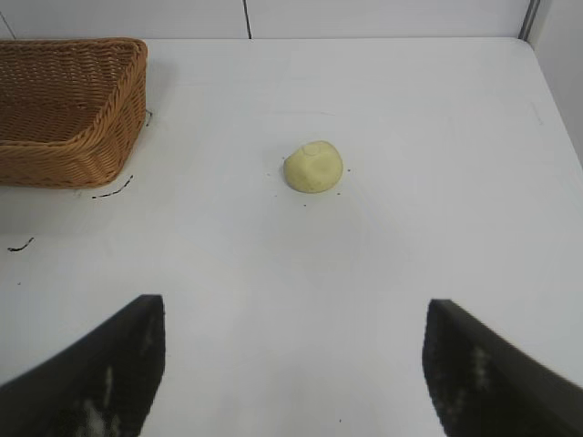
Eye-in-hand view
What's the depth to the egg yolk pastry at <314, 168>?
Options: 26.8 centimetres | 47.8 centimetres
47.8 centimetres
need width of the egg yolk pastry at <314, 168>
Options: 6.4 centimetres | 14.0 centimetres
6.4 centimetres
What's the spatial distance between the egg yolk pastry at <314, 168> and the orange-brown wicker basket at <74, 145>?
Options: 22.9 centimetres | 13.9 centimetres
22.9 centimetres
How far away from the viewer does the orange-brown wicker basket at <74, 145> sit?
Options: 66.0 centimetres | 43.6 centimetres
43.6 centimetres
